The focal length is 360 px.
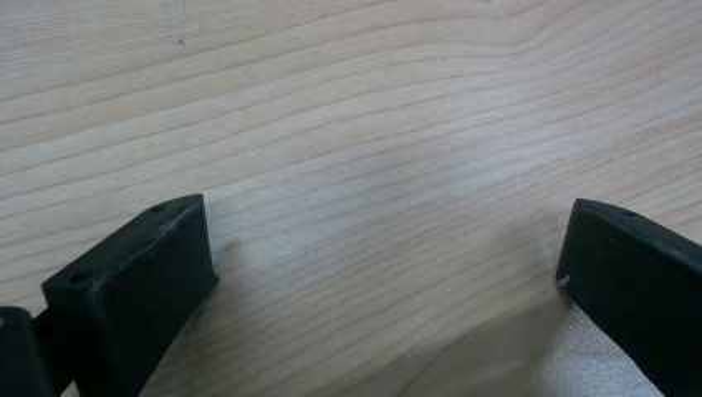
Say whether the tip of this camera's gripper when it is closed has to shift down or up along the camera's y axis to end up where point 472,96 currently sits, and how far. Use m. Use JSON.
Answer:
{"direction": "up", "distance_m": 0.049}

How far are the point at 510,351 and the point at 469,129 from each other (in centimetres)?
8.0

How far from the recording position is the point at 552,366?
0.11m

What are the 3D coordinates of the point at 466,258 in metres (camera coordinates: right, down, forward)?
(0.039, 0.021, 0.123)

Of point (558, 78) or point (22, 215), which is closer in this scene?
point (22, 215)

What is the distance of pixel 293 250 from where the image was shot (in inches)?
4.78

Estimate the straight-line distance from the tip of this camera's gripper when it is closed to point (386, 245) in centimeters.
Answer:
1.3

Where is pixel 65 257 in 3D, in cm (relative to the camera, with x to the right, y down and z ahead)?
(-9.3, 1.9, 11.6)

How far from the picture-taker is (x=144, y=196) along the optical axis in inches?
4.90

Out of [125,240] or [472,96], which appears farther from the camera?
[472,96]

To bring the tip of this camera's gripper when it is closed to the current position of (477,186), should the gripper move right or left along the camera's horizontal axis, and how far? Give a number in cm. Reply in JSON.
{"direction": "right", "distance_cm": 3.7}

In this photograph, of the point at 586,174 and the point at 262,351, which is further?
the point at 586,174

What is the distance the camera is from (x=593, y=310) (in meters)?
0.09

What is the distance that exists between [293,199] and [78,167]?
0.08m

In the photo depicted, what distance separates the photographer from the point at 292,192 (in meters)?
0.13

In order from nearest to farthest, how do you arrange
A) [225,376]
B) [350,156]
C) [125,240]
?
1. [125,240]
2. [225,376]
3. [350,156]

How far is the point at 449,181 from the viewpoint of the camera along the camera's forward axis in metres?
0.13

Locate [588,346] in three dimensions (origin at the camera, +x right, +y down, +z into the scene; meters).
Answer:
(0.076, 0.048, 0.115)

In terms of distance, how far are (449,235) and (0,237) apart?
5.90 inches

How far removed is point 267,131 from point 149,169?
4.4 centimetres

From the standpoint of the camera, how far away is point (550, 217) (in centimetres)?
12.9

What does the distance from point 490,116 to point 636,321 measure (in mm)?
90

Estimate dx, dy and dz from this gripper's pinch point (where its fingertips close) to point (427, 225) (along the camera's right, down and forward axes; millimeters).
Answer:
(17, 2, 12)

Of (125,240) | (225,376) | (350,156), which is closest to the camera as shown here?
(125,240)

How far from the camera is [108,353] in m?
0.06

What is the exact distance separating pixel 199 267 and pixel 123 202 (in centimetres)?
5.9

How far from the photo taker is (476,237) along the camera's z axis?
0.12 meters
